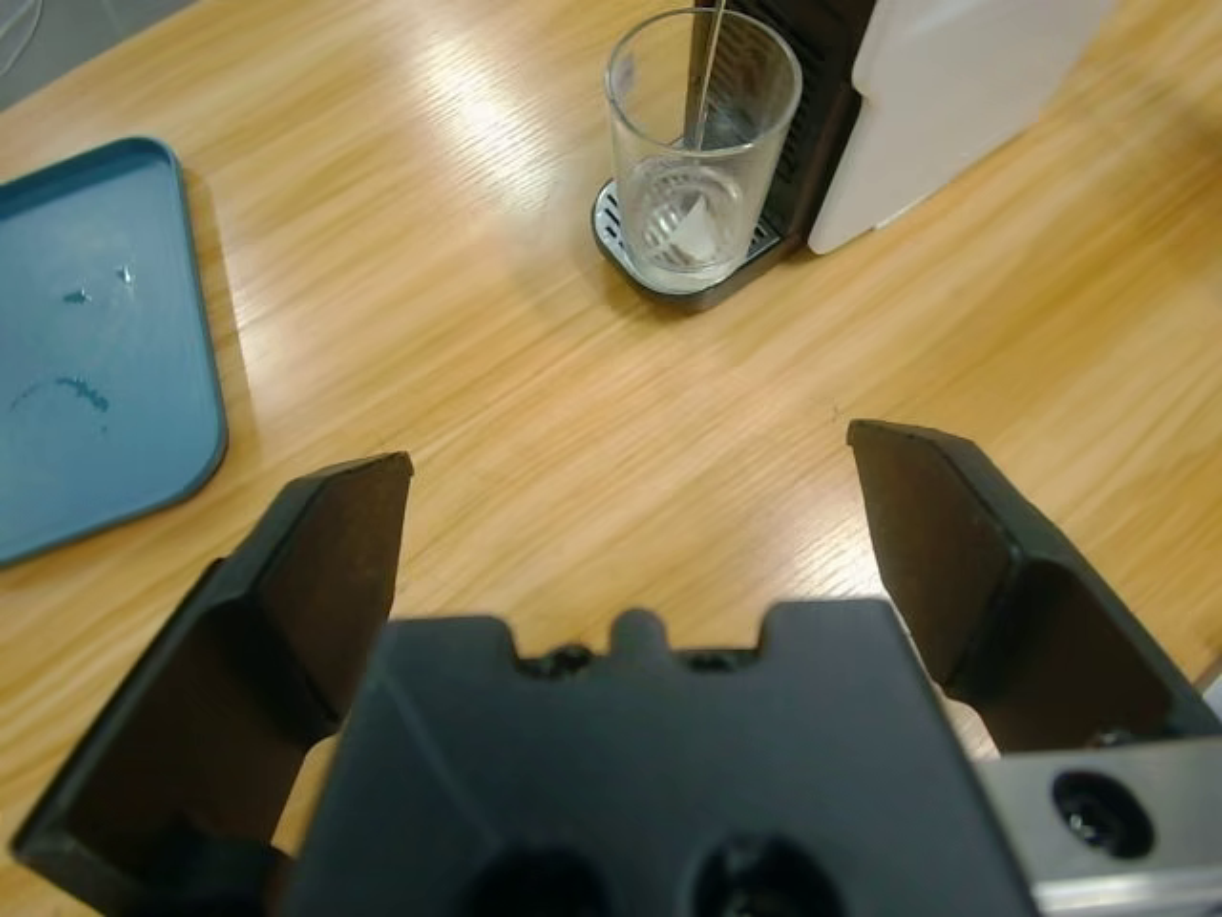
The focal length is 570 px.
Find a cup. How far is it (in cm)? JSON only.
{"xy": [701, 90], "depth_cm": 25.9}
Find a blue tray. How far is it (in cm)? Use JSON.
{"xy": [111, 415], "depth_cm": 28.9}
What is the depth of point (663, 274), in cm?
27.5
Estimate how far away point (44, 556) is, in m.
0.272
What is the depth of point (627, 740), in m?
0.047
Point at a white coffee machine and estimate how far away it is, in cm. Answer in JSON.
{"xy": [919, 86], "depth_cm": 22.3}
